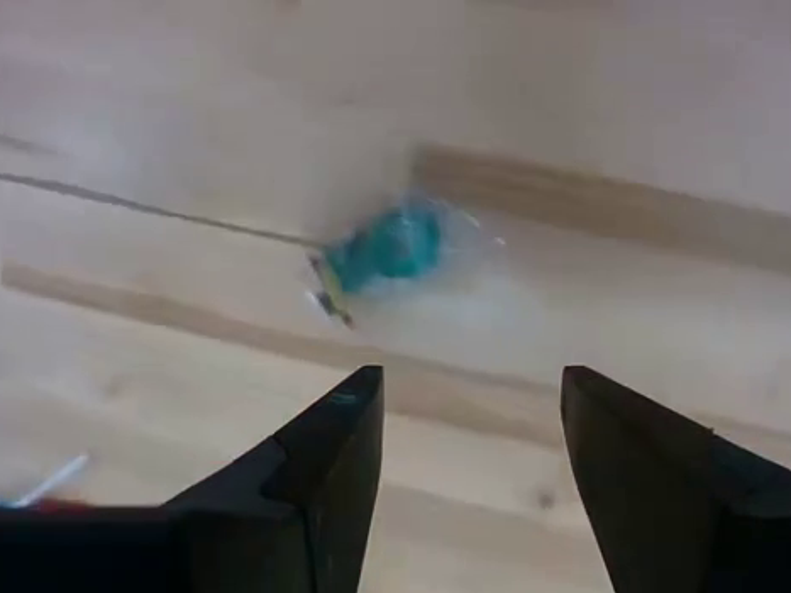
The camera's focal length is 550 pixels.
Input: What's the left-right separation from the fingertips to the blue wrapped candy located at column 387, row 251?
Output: Left 2.7 cm.
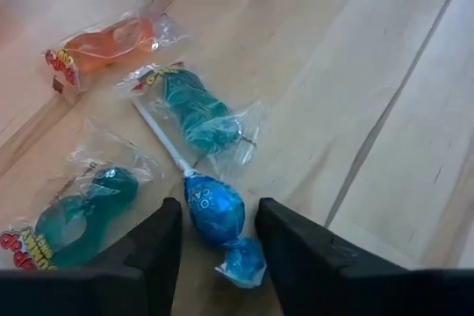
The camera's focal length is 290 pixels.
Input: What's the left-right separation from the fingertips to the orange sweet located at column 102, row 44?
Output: Left 5.7 cm.
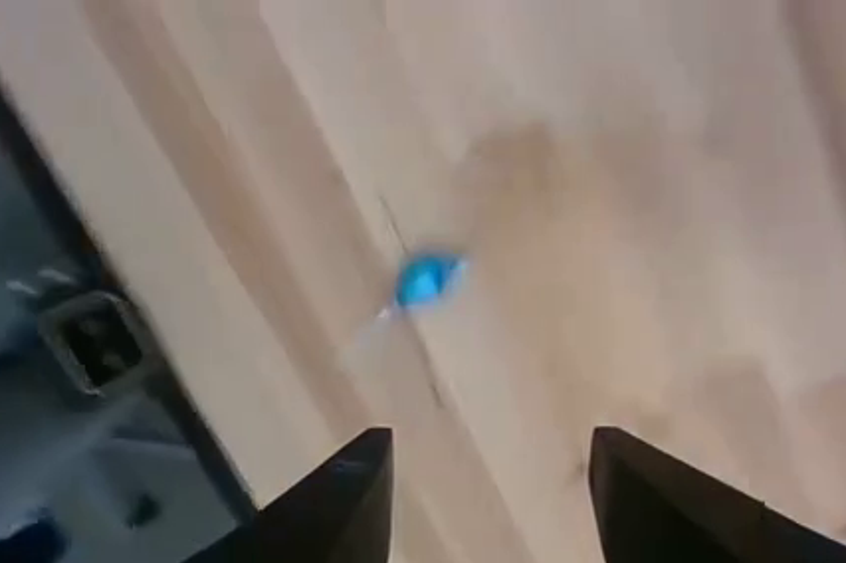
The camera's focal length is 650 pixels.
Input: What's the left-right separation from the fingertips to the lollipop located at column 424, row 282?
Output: Left 2.1 cm.
